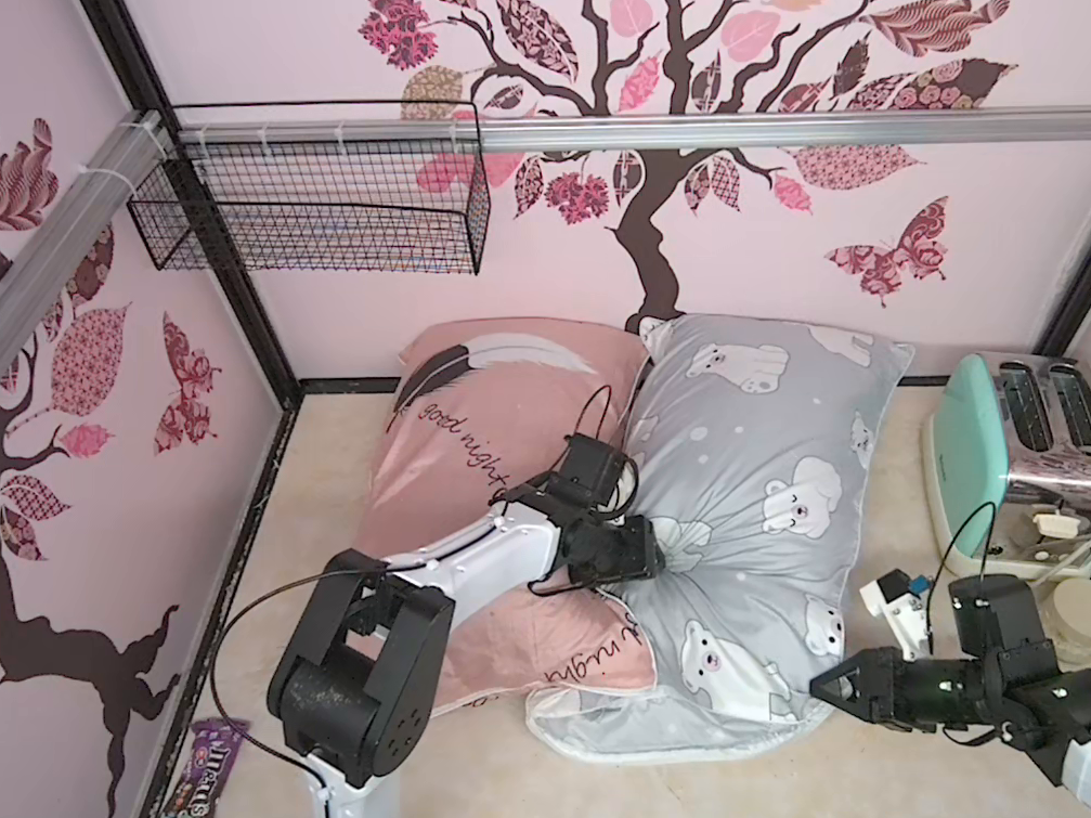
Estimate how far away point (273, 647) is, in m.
0.963
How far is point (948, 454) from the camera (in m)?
1.072
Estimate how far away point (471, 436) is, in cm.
97.2
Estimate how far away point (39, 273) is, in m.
0.712
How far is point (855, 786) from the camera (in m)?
0.858
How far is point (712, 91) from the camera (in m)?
0.941
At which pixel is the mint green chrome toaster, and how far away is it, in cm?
(1036, 452), 89.5 cm
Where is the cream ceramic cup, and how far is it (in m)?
(1081, 605), 0.912 m
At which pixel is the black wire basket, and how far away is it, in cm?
(384, 209), 81.9 cm
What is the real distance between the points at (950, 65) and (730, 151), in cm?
26.9
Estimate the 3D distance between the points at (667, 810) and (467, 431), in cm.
49.6
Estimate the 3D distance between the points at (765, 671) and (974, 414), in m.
0.427
